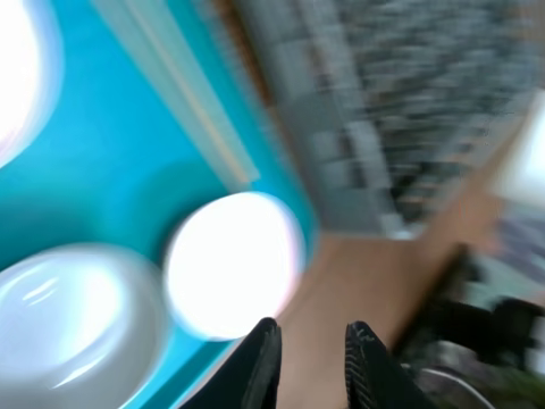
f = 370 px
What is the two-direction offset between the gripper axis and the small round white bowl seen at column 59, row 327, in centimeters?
Left 18.2 cm / down 12.1 cm

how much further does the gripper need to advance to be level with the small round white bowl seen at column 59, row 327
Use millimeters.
125 mm

